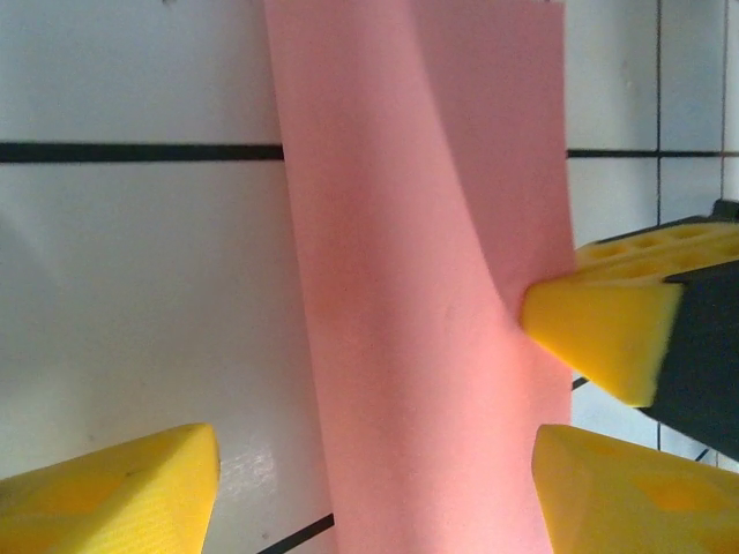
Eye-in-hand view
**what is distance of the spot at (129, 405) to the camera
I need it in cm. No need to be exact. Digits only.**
9

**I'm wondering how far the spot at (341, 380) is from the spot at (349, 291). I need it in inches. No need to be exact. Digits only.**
1

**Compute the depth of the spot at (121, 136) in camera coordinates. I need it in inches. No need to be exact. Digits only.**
4

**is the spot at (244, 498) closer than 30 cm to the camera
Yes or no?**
yes

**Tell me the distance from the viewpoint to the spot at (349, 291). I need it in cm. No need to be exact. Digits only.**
12

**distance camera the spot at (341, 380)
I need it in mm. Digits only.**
120

